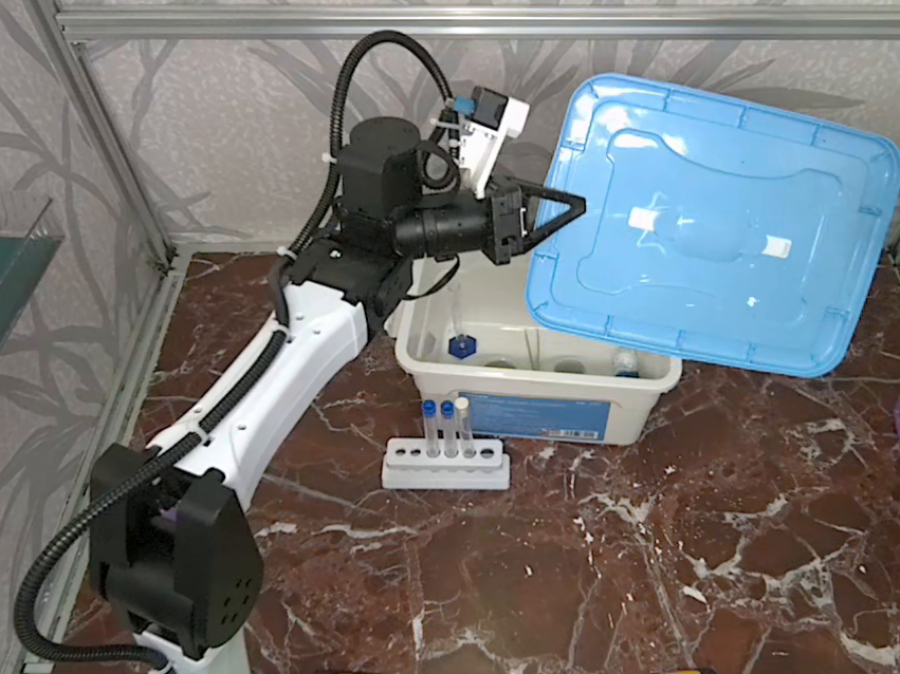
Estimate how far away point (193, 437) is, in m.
0.498
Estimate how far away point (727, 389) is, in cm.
108.6
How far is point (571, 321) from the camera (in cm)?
76.5
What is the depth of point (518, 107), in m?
0.676
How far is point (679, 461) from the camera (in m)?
1.010
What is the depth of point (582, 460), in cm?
101.1
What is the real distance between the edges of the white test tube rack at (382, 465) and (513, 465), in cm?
16.3
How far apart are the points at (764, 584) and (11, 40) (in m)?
1.089
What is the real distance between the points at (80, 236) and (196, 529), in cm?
76.9
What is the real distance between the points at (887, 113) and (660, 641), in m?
0.794
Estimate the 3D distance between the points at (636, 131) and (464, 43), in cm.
40.3
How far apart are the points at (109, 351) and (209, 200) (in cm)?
27.3
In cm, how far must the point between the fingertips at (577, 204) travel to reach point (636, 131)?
8.5
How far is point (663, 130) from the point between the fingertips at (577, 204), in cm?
10.3
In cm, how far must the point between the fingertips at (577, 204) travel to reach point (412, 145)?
18.6
